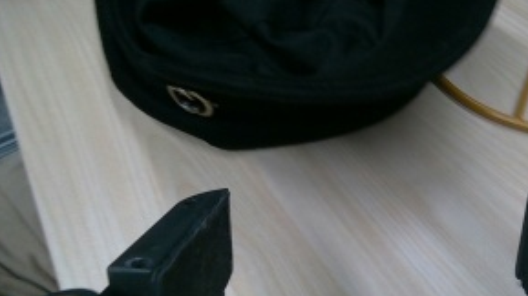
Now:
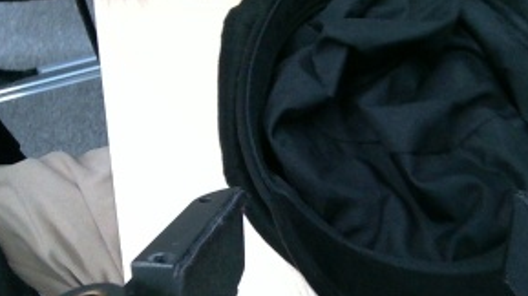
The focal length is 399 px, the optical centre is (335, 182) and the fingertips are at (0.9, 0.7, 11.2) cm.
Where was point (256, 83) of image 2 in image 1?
out of view
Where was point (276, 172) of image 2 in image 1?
[150, 50]
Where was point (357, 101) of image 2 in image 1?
[220, 2]
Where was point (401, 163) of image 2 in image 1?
[258, 32]
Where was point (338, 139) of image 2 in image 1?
[215, 43]
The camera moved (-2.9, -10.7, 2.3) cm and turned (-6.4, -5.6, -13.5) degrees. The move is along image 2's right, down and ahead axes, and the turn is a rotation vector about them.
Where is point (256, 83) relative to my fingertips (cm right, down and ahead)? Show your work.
Same point in image 1: out of view, so can't triangulate
Depth ≈ 19.7 cm
Right of the camera = (x - centre x) * depth / focal length = (256 - 335) * 19.7 / 399 = -3.9 cm
Down from the camera = (y - centre y) * depth / focal length = (83 - 182) * 19.7 / 399 = -4.9 cm
Offset = (right, down, depth) - fingertips = (-3.9, -4.9, 19.7) - (0.9, 0.7, 11.2) = (-4.8, -5.6, 8.5) cm
Would closing now pinch that exact spot? no
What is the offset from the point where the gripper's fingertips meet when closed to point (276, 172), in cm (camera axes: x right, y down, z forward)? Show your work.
Same point in image 1: (150, 50)
Lens distortion: small
Without the rotation = (150, 50) rotated by (6.4, 5.6, 13.5) degrees = (228, -32)
Disparity in y = -32 - 172 = -204 px
Pixels from centre = -32 - 182 = -214 px
Depth = (focal length * move down - pixels from centre * move ahead) / disparity = (399 * (-10.7) - (-214) * 2.3) / (-204) = (-4269.3 - (-492.2)) / (-204) = -3777.1 / (-204) = 18.5 cm
Right of the camera = (x - centre x) * depth / focal length = (276 - 335) * 18.5 / 399 = -2.7 cm
Down from the camera = (y - centre y) * depth / focal length = (172 - 182) * 18.5 / 399 = -0.5 cm
Offset = (right, down, depth) - fingertips = (-2.7, -0.5, 18.5) - (0.9, 0.7, 11.2) = (-3.6, -1.2, 7.3) cm
Would closing now pinch that exact spot? no
